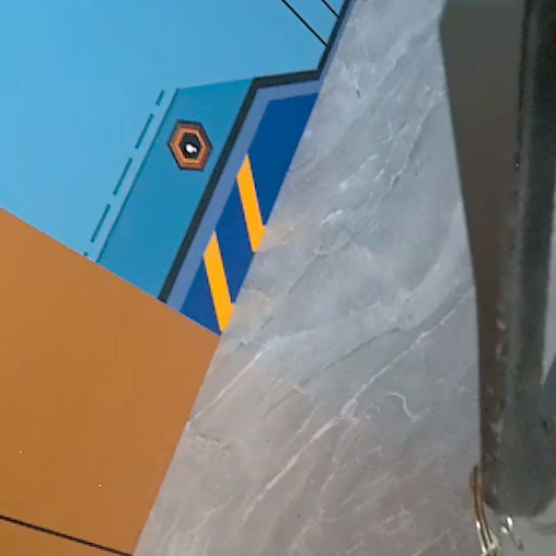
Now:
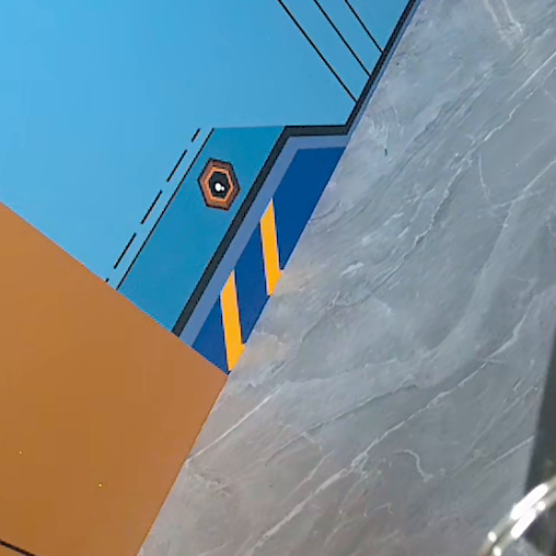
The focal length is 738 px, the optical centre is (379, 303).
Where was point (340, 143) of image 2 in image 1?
[313, 90]
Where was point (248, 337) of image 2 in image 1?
[237, 296]
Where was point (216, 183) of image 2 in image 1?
[187, 144]
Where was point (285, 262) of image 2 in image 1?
[266, 217]
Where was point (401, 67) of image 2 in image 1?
[368, 3]
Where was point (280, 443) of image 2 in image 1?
[274, 398]
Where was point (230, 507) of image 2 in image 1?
[230, 464]
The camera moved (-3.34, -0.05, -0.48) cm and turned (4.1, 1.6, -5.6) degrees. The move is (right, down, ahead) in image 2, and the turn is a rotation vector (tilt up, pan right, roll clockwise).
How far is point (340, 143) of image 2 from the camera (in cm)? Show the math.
Same point in image 1: (313, 90)
Lens distortion: small, but non-square pixels can throw off triangulation
Depth by eye ≈ 81.7 cm
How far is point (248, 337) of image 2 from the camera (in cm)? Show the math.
Same point in image 1: (237, 296)
Lens distortion: small
Corrected for the turn = (237, 296) rotated by (-4.1, -1.6, 5.6) degrees = (214, 334)
Disparity in x = 214 - 248 = -34 px
Pixels from centre = 214 - 379 = -165 px
Depth = (focal length * move right - pixels from centre * move ahead) / disparity = (738 * (-3.34) - (-165) * (-0.48)) / (-34) = (-2464.92 - 79.2) / (-34) = -2544.12 / (-34) = 74.8 cm
